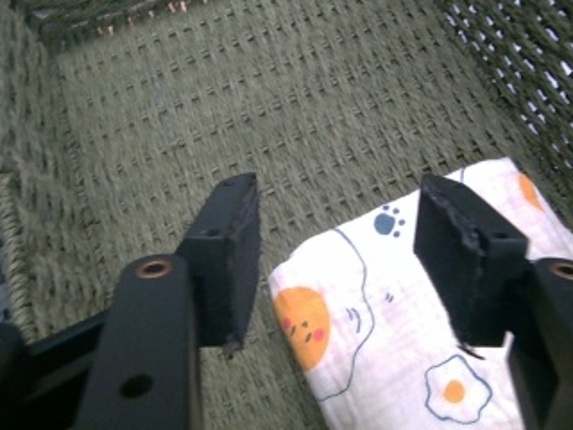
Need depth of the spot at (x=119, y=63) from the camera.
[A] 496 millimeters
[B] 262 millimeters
B
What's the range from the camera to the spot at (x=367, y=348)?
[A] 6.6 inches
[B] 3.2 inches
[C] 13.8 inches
A
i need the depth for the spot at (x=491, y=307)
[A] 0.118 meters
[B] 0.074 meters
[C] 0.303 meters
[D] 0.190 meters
B
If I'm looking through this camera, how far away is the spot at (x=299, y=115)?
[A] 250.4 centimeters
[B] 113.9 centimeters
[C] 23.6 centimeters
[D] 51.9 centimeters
C
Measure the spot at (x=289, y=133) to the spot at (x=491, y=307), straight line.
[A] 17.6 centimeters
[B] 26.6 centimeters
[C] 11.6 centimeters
A
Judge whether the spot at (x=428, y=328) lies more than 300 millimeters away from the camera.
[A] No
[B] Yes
A
